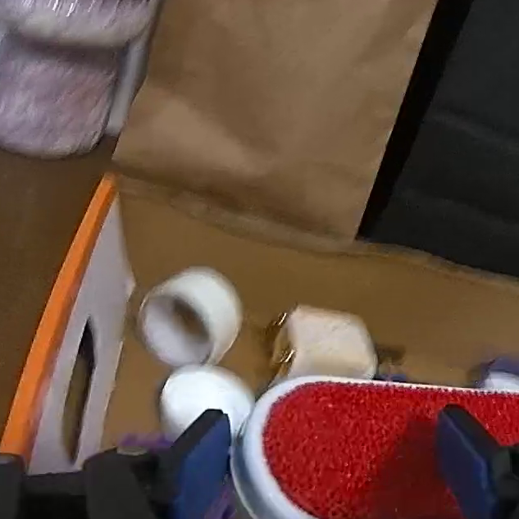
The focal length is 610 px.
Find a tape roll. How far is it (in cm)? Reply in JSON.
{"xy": [187, 321], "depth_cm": 29.2}
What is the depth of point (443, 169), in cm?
45.9
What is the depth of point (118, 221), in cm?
28.8
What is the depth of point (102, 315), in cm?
24.9
